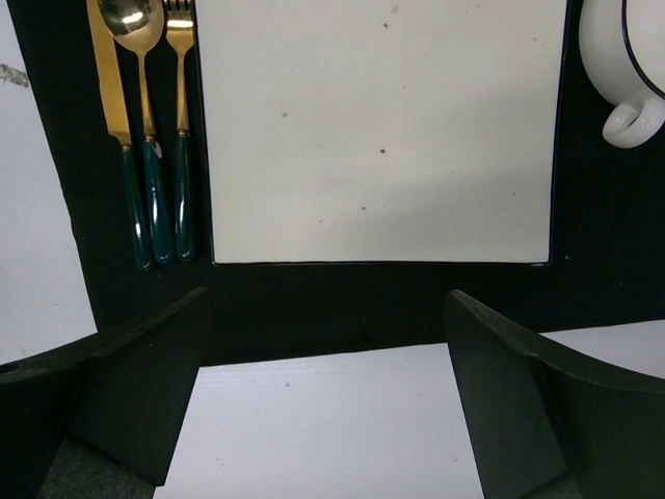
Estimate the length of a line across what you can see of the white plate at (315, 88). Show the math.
Actual size ≈ 20.8 cm
Edge pixels: (207, 130), (554, 130)
Size in the image = 554 - 207 = 347 px
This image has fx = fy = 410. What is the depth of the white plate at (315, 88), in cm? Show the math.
Distance = focal length · actual size / size in the image = 410 · 20.8 / 347 = 24.6 cm
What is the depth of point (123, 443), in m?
0.093
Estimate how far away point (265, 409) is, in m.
0.313
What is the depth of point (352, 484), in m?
0.323
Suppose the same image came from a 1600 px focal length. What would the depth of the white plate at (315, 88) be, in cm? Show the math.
Distance = focal length · actual size / size in the image = 1600 · 20.8 / 347 = 95.9 cm
